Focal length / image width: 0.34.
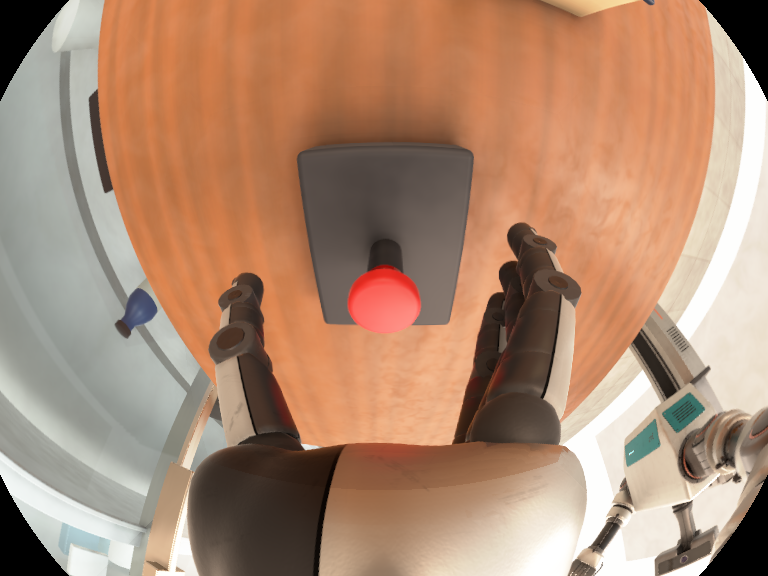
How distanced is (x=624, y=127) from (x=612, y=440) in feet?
18.932

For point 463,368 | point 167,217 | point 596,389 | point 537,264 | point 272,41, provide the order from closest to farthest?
point 537,264 < point 272,41 < point 167,217 < point 463,368 < point 596,389

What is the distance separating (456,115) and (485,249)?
136mm

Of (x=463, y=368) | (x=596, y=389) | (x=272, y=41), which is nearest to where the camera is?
(x=272, y=41)

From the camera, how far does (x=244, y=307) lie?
0.104 meters

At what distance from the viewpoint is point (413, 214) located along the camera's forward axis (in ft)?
0.613

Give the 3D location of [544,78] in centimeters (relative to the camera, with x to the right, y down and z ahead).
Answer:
(14.3, -18.6, 14.3)

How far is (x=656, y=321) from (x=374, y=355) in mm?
888

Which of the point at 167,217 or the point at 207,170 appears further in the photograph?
the point at 167,217

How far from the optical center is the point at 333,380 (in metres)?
0.398

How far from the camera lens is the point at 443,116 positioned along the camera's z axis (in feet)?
0.582

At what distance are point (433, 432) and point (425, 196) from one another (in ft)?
1.780

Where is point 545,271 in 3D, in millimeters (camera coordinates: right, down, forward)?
(54, -6, 75)

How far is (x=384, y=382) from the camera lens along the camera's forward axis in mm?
396

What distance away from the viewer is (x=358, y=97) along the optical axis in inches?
6.69

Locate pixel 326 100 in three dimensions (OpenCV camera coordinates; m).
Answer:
(-0.048, -0.156, 0.171)

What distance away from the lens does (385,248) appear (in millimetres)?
186

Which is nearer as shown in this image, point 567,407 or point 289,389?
point 289,389

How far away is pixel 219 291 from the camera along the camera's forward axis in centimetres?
29.4

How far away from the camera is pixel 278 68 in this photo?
149mm

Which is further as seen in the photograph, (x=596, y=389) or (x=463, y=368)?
(x=596, y=389)

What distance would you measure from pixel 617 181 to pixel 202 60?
17.73 inches

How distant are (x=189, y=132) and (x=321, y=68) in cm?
14.9
